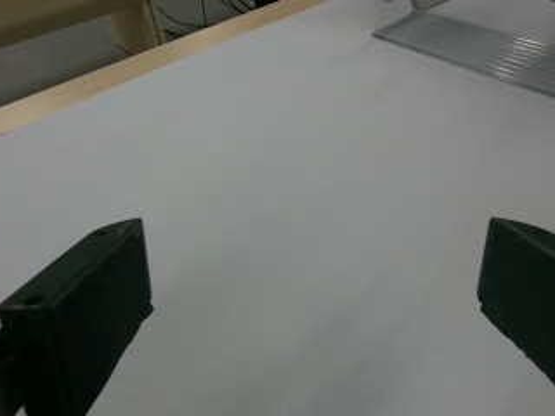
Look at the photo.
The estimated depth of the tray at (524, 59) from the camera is 0.368 m.
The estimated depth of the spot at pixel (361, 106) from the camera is 0.334 m.
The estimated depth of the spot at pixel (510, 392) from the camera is 0.168 m.
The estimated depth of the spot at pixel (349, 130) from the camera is 0.309 m.
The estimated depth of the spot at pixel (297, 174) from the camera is 0.275 m.
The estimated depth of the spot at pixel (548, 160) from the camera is 0.275 m.
